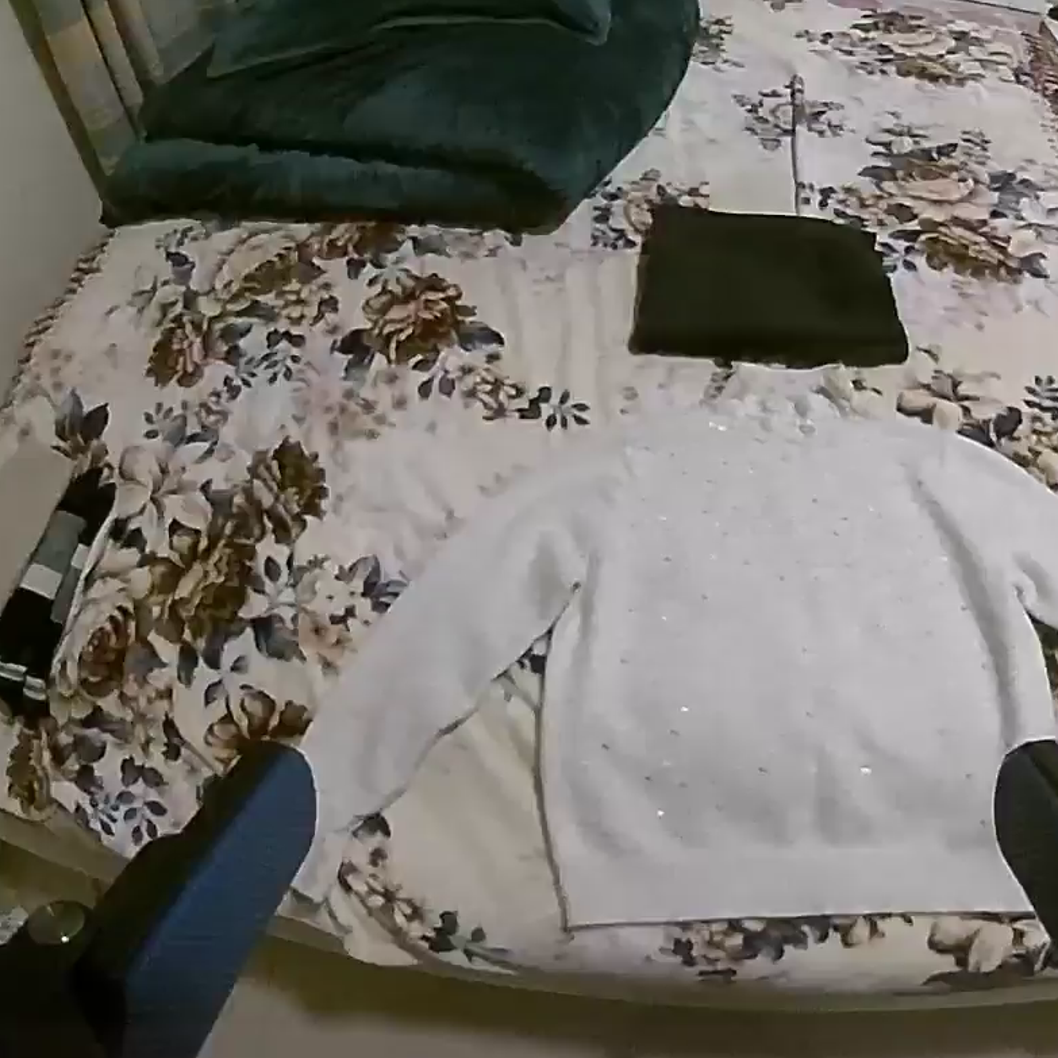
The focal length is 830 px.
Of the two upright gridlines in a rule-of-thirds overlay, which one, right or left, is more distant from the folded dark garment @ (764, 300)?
left
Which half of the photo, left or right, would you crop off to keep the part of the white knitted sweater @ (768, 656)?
left
